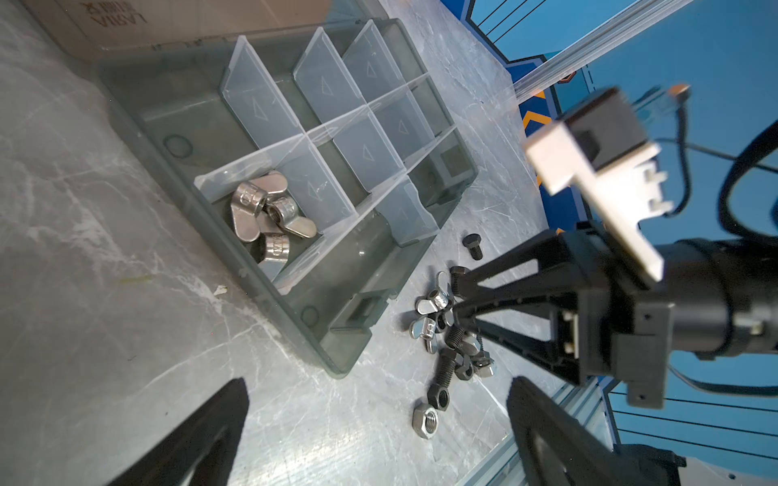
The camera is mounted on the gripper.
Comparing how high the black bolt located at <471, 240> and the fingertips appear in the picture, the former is higher.
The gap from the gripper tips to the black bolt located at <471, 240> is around 319 mm.
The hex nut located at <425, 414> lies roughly 194 mm from the fingertips.
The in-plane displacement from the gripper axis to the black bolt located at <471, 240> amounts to 133 mm right and 85 mm down.
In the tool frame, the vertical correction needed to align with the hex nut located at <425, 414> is 162 mm down.
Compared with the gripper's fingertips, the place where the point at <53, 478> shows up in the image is lower.
